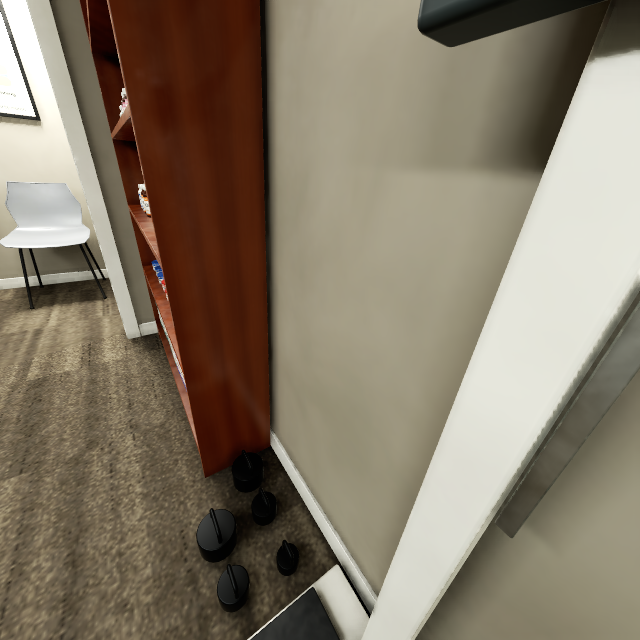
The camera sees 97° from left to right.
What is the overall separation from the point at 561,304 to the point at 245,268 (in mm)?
692

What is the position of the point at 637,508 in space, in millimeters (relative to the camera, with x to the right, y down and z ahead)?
(291, 173, 256)

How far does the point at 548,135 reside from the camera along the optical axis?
0.25 metres

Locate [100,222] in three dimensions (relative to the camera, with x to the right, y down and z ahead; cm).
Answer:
(-113.6, -50.5, 144.8)

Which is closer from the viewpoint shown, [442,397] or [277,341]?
[442,397]

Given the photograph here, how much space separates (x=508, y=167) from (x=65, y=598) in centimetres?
128.9

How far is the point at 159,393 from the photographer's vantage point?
1.37 metres

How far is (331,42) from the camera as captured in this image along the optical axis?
0.44m

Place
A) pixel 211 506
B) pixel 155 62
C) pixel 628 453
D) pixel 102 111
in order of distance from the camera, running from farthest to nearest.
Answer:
1. pixel 102 111
2. pixel 211 506
3. pixel 155 62
4. pixel 628 453

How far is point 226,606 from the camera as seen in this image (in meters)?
0.70

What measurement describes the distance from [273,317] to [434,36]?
0.73 meters

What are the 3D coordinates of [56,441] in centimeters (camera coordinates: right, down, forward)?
(-104.4, 48.1, 110.9)

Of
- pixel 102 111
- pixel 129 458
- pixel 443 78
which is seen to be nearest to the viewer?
pixel 443 78

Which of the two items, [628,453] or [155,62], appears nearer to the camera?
[628,453]

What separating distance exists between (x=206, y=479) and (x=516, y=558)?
3.179 feet

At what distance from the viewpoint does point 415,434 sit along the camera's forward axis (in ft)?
1.54

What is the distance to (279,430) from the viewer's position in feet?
3.47

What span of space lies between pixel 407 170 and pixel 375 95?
12.1 cm

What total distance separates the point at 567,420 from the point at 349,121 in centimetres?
47.4

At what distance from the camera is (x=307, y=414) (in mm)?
814

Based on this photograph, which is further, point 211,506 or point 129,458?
point 129,458

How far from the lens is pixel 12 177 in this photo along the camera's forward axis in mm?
2051

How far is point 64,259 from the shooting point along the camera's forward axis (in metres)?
2.41
